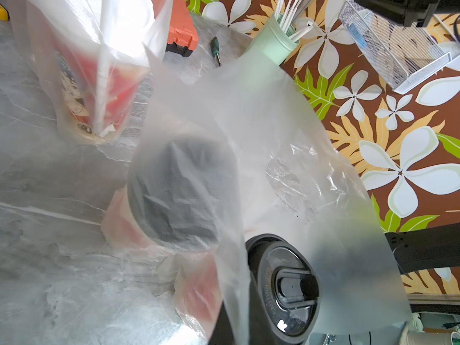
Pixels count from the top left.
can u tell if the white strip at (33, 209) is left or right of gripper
left
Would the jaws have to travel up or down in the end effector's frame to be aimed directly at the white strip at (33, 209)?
down
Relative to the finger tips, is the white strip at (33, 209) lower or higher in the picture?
higher
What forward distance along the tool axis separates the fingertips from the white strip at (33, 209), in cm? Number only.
11.5
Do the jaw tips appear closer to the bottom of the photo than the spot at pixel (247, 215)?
yes
